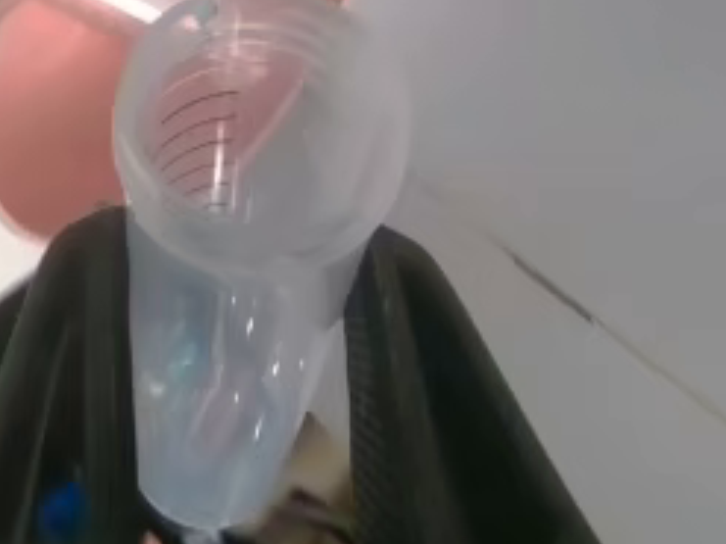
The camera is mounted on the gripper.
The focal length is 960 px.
<question>In three-dimensional space, how far apart are pixel x=521, y=530 and pixel x=665, y=257 in centimeters? Digits only.</question>
<answer>34.1</answer>
<question>I want to know how far pixel x=665, y=257 is from the camera. [centimeters] Digits only.</question>
<answer>41.2</answer>
<question>What's the z-distance of pixel x=454, y=277 from the camera in centimeters? Digits only.</question>
<answer>52.5</answer>
<question>how far between pixel x=454, y=277 and pixel x=595, y=72
[centimeters] Digits only.</question>
<answer>17.0</answer>
<question>How much more depth does pixel x=418, y=174 have than pixel x=521, y=530 in centimeters? Digits only.</question>
<answer>40.3</answer>
<question>How far are pixel x=680, y=142 and pixel x=680, y=292 from each other in centimeters? Digits only.</question>
<answer>7.3</answer>
<question>What depth would a depth sensor at the camera report for pixel x=595, y=72 in centimeters? Digits only.</question>
<answer>37.8</answer>
